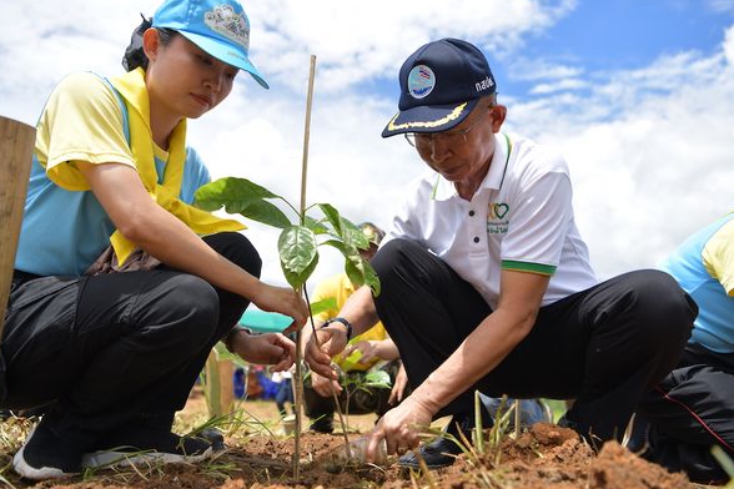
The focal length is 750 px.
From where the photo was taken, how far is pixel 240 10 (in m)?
2.29

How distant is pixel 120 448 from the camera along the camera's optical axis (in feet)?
6.82

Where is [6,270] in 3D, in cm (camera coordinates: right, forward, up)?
(-92, 189, -7)

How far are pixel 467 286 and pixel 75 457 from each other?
4.21 feet

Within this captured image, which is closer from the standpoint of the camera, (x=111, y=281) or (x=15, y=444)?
(x=111, y=281)

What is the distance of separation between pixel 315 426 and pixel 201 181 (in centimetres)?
180

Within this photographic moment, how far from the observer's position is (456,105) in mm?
2164

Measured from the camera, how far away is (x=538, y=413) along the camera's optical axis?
3.70m

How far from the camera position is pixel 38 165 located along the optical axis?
217cm

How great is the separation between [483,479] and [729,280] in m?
1.44

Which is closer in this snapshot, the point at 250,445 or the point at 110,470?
the point at 110,470

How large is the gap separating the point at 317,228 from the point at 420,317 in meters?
0.68

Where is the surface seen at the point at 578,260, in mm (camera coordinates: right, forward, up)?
(689, 2430, -51)

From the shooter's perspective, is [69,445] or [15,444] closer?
[69,445]

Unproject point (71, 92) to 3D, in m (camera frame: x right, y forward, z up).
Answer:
(-0.81, 2.04, 0.41)

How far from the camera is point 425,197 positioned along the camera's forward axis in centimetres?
260

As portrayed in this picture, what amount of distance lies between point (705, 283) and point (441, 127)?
4.21 feet

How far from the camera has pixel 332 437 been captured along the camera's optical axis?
3.05 metres

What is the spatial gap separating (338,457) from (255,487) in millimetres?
475

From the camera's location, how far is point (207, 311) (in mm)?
1969

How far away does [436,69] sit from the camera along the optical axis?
2.18 meters

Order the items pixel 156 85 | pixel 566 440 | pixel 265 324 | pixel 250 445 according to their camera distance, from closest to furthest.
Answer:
pixel 566 440 → pixel 156 85 → pixel 250 445 → pixel 265 324

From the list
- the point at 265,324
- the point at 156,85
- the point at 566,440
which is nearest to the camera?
the point at 566,440
